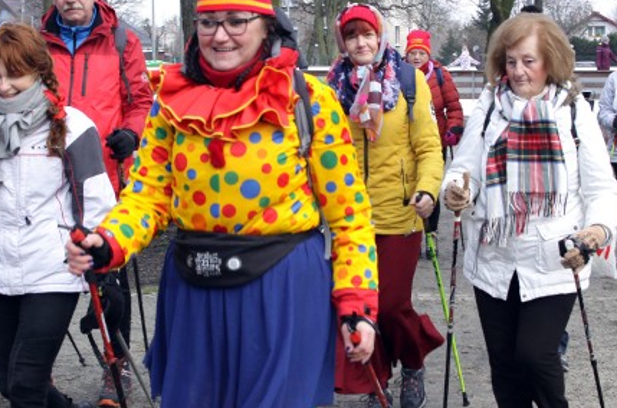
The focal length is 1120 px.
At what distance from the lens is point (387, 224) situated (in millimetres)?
5306

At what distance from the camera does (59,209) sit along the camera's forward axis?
4.27m

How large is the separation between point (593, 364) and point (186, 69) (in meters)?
2.58

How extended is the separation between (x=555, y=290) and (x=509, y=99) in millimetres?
821

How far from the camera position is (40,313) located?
4.16 metres

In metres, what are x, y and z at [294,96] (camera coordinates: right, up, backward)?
(-0.04, 0.31, -3.29)

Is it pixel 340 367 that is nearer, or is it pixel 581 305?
pixel 340 367

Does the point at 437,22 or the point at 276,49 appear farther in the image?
the point at 437,22

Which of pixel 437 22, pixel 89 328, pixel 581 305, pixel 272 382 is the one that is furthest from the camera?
pixel 437 22

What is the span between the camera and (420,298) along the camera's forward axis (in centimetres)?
822

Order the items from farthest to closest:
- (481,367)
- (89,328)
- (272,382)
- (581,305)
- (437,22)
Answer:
(437,22), (481,367), (581,305), (89,328), (272,382)

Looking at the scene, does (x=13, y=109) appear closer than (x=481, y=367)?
Yes

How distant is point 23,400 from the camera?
13.5 ft

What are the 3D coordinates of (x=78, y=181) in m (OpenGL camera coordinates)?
(-0.88, 0.08, -4.28)

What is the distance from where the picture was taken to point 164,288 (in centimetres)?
345

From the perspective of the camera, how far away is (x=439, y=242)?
10.8 m

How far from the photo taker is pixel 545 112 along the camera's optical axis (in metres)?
4.53

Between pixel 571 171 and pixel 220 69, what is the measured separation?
1845mm

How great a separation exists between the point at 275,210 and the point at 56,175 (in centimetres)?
132

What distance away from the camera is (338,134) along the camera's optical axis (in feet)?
11.1

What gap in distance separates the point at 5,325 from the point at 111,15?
6.57 feet

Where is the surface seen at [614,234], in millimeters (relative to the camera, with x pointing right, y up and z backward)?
(1236, -125, -4503)

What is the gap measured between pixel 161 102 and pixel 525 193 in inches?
71.0
